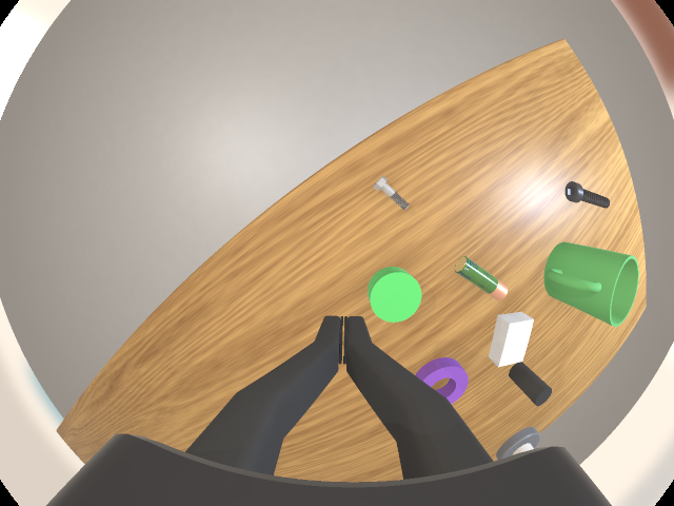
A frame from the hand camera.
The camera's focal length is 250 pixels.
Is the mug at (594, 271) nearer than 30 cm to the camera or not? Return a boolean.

true

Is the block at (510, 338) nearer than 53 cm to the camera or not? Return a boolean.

true

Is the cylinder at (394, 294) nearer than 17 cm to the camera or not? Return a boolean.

false

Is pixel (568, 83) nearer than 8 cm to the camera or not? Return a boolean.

false

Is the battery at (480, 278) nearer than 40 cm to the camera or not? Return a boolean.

true

